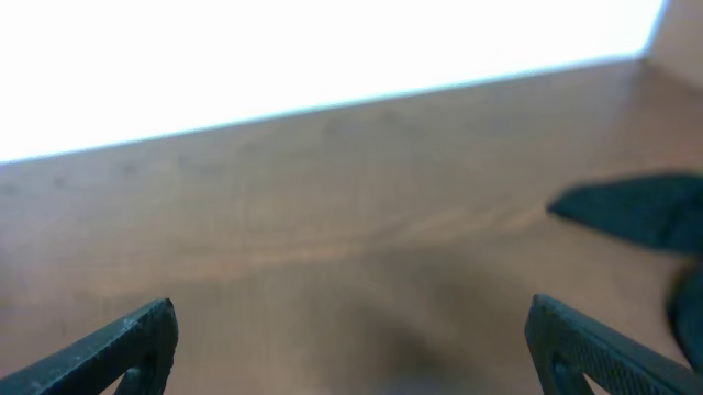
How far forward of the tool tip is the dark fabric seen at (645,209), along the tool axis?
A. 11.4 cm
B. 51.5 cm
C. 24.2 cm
C
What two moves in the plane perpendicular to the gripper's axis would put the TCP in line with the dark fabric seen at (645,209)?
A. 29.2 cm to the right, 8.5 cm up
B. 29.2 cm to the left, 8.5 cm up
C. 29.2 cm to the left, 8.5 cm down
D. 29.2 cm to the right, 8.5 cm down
D
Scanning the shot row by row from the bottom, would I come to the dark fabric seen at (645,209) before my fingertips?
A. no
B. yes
A
